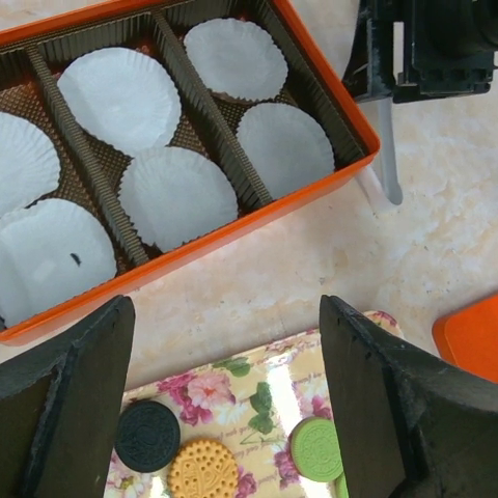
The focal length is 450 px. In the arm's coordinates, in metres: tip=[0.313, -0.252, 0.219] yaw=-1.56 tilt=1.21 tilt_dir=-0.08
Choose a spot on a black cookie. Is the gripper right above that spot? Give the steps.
Black cookie: at (148, 431)
Going straight down, the gripper lands at: (165, 360)
Error right in the picture ≈ -0.011 m
Error up in the picture ≈ -0.048 m
Picture right, in the arm's axes = (cos(yaw), sin(yaw)) = (cos(-1.56), sin(-1.56)) = (0.011, -1.000)
Picture up, in the arm's axes = (-sin(yaw), cos(yaw)) = (1.000, 0.011)
Move = error right · picture right + error up · picture up = -0.011 · (0.011, -1.000) + (-0.048) · (1.000, 0.011) = (-0.048, 0.010) m
Goal = tip + move = (0.313, -0.252) + (-0.048, 0.010) = (0.265, -0.242) m
Distance to move = √((-0.048)² + 0.010²) = 0.049 m
Lined up (within 0.02 m)? 0.049 ≥ 0.02, so no
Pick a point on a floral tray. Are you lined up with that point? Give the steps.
Floral tray: at (241, 399)
Going straight down, the gripper lands at: (165, 360)
Error right in the picture ≈ 0.058 m
Error up in the picture ≈ -0.028 m
Picture right, in the arm's axes = (cos(yaw), sin(yaw)) = (cos(-1.56), sin(-1.56)) = (0.011, -1.000)
Picture up, in the arm's axes = (-sin(yaw), cos(yaw)) = (1.000, 0.011)
Move = error right · picture right + error up · picture up = 0.058 · (0.011, -1.000) + (-0.028) · (1.000, 0.011) = (-0.027, -0.058) m
Goal = tip + move = (0.313, -0.252) + (-0.027, -0.058) = (0.286, -0.310) m
Distance to move = √((-0.027)² + (-0.058)²) = 0.064 m
Lined up (within 0.02 m)? 0.064 ≥ 0.02, so no
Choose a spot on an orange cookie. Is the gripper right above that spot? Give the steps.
Orange cookie: at (203, 474)
Going straight down, the gripper lands at: (165, 360)
Error right in the picture ≈ 0.028 m
Error up in the picture ≈ -0.076 m
Picture right, in the arm's axes = (cos(yaw), sin(yaw)) = (cos(-1.56), sin(-1.56)) = (0.011, -1.000)
Picture up, in the arm's axes = (-sin(yaw), cos(yaw)) = (1.000, 0.011)
Move = error right · picture right + error up · picture up = 0.028 · (0.011, -1.000) + (-0.076) · (1.000, 0.011) = (-0.076, -0.029) m
Goal = tip + move = (0.313, -0.252) + (-0.076, -0.029) = (0.237, -0.281) m
Distance to move = √((-0.076)² + (-0.029)²) = 0.081 m
Lined up (within 0.02 m)? 0.081 ≥ 0.02, so no
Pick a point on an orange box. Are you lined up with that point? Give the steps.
Orange box: at (2, 64)
Going straight down, the gripper lands at: (165, 360)
Error right in the picture ≈ -0.137 m
Error up in the picture ≈ 0.212 m
Picture right, in the arm's axes = (cos(yaw), sin(yaw)) = (cos(-1.56), sin(-1.56)) = (0.011, -1.000)
Picture up, in the arm's axes = (-sin(yaw), cos(yaw)) = (1.000, 0.011)
Move = error right · picture right + error up · picture up = -0.137 · (0.011, -1.000) + 0.212 · (1.000, 0.011) = (0.210, 0.139) m
Goal = tip + move = (0.313, -0.252) + (0.210, 0.139) = (0.523, -0.113) m
Distance to move = √(0.210² + 0.139²) = 0.252 m
Lined up (within 0.02 m)? 0.252 ≥ 0.02, so no
